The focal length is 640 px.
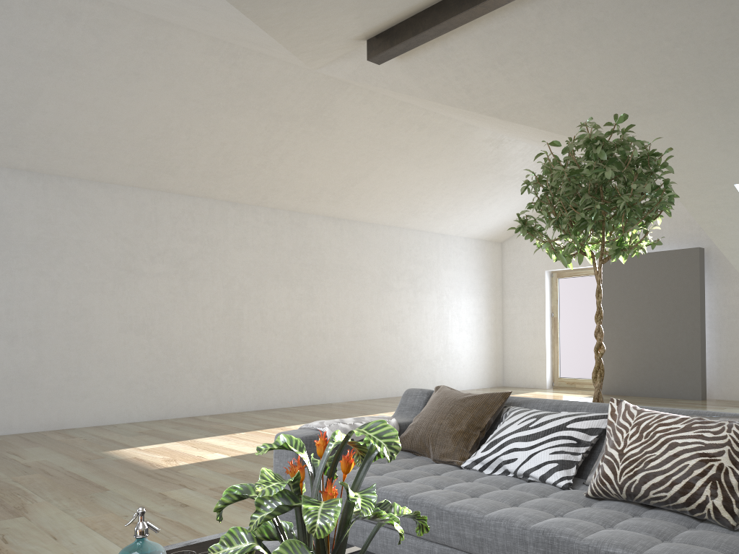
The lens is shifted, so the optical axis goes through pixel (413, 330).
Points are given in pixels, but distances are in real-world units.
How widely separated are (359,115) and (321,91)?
684 mm

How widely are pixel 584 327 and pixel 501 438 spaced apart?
9.09m

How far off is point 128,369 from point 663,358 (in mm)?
7474

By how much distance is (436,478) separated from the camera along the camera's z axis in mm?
2521

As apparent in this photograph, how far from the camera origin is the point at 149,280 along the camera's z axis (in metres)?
7.66

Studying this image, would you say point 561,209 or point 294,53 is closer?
point 561,209

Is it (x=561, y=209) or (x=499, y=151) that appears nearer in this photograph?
(x=561, y=209)

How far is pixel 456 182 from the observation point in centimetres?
958

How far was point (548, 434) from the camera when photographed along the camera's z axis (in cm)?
251

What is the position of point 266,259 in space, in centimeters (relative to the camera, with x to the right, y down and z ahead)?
(-202, -97, 877)

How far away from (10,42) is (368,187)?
4635mm

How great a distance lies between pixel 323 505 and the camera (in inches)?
46.3

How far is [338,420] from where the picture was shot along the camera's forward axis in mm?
3086

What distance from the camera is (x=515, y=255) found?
12134mm

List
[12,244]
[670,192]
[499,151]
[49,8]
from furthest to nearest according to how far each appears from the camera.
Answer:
[499,151] > [12,244] > [49,8] > [670,192]

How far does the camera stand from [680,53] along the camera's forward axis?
5.07 meters

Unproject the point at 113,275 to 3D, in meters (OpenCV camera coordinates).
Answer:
(-3.46, -0.63, 7.38)

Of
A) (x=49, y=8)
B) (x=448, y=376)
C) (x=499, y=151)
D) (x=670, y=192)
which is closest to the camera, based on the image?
(x=670, y=192)

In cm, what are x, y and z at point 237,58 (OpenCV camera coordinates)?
(-168, -258, 608)

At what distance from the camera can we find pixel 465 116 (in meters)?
7.23

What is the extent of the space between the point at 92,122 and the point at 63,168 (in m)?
0.86

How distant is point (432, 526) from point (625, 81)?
15.4 ft

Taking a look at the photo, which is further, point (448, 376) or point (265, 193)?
point (448, 376)
